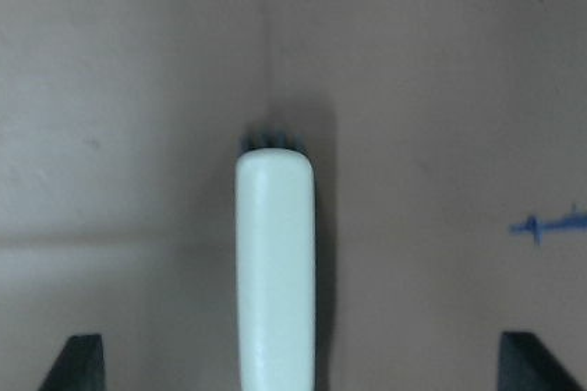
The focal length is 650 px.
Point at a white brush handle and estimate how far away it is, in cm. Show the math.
Pixel: (275, 178)
Edge pixels: (239, 298), (314, 298)
Size in the image = 314 - 239 = 75 px
True size ~ 4.0 cm
Distance from the camera = focal length * true size / size in the image = 650 * 4.0 / 75 = 34.7 cm
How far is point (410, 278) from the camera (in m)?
0.405
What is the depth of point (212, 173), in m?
0.398
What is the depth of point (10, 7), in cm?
38.8
